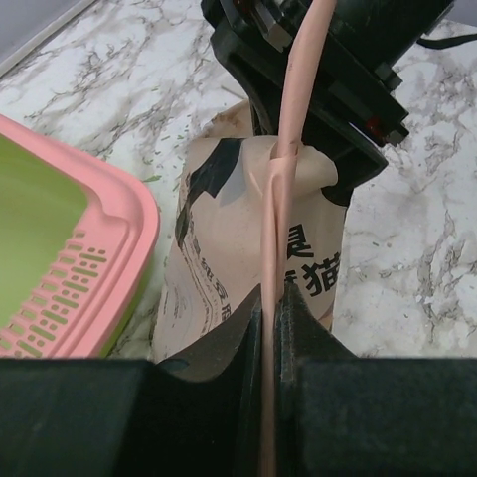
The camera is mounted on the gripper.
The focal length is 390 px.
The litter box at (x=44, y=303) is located 234 millimetres from the end effector's fingertips.
